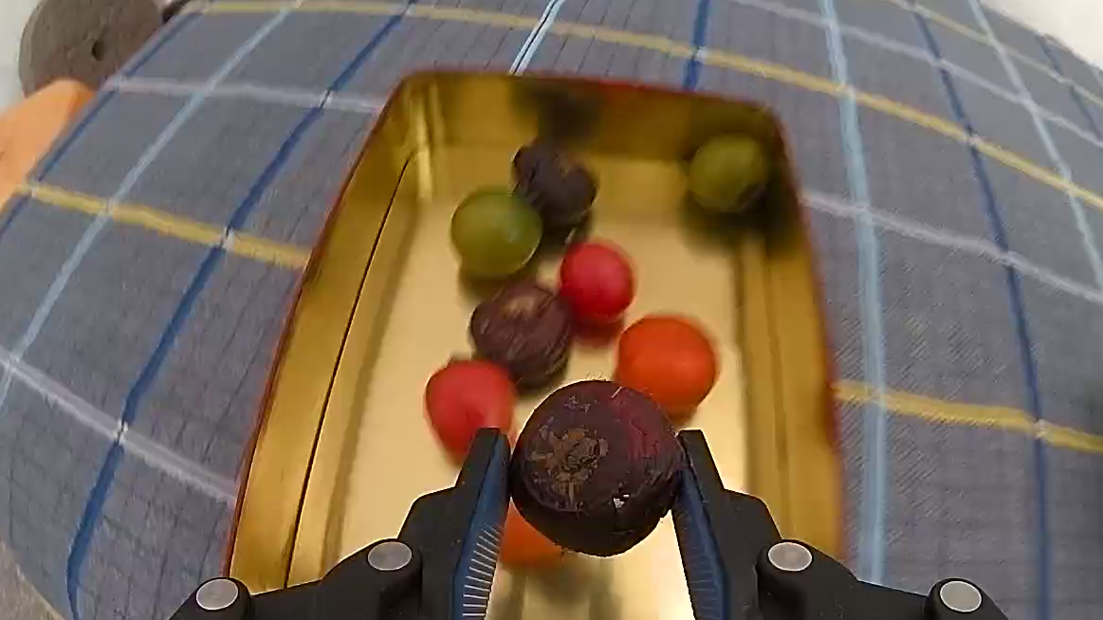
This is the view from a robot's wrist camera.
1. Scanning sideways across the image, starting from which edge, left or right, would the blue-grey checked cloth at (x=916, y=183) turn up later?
left
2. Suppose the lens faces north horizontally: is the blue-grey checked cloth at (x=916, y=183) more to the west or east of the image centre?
east
